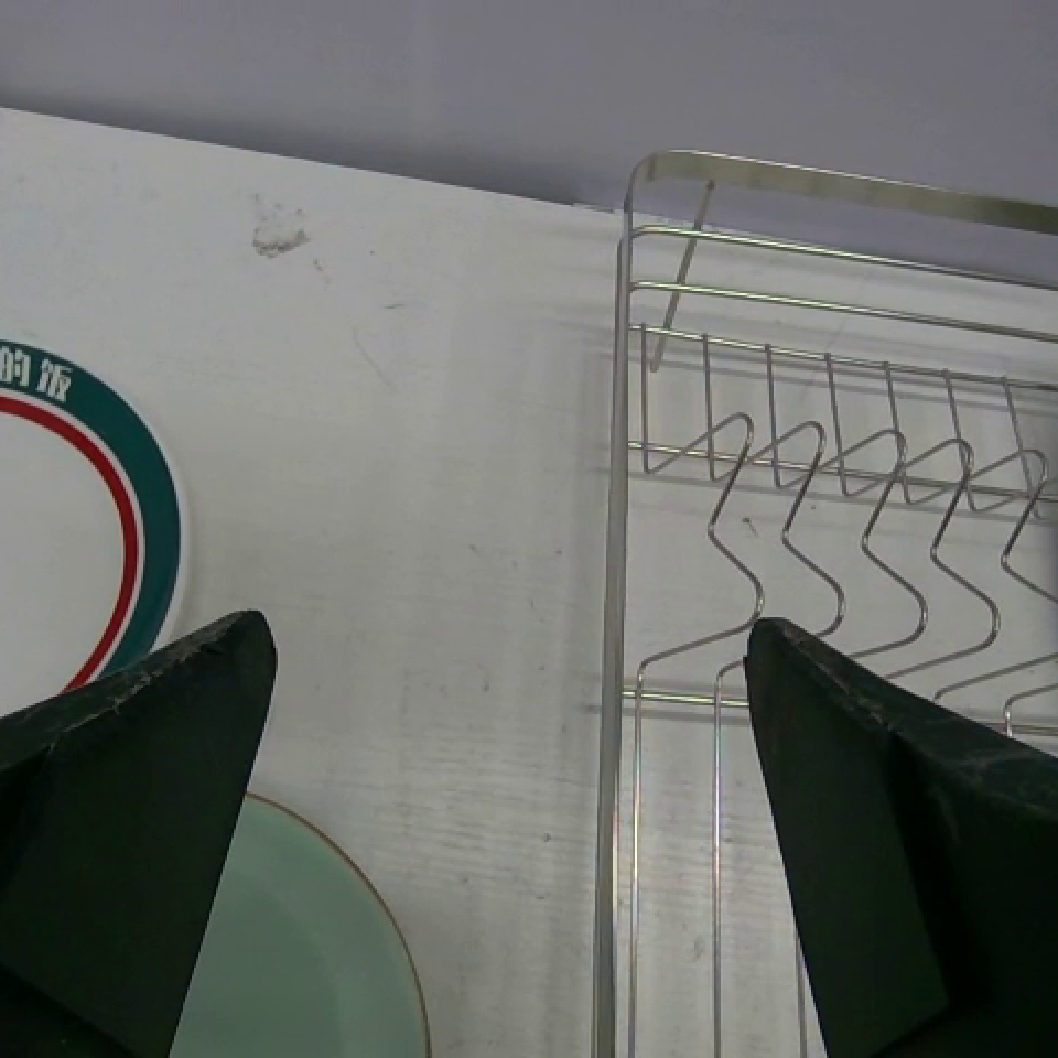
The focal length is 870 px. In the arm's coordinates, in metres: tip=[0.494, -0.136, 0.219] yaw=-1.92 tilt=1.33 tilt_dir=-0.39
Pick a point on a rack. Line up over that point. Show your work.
Rack: at (858, 439)
Where the gripper would land: (442, 806)
Gap right in the image ≈ 0.192 m
Gap up in the image ≈ 0.173 m
Image right, in the arm's axes = (cos(yaw), sin(yaw)) = (cos(-1.92), sin(-1.92)) = (-0.342, -0.940)
Image up, in the arm's axes = (-sin(yaw), cos(yaw)) = (0.940, -0.342)
Move = gap right * image right + gap up * image up = 0.192 * (-0.342, -0.940) + 0.173 * (0.940, -0.342) = (0.097, -0.240) m
Goal = tip + move = (0.494, -0.136) + (0.097, -0.240) = (0.591, -0.376) m
Length of the move = sqrt(0.097^2 + (-0.240)^2) = 0.259 m
Lined up to begin with (within 0.02 m)? 0.259 >= 0.02, so no
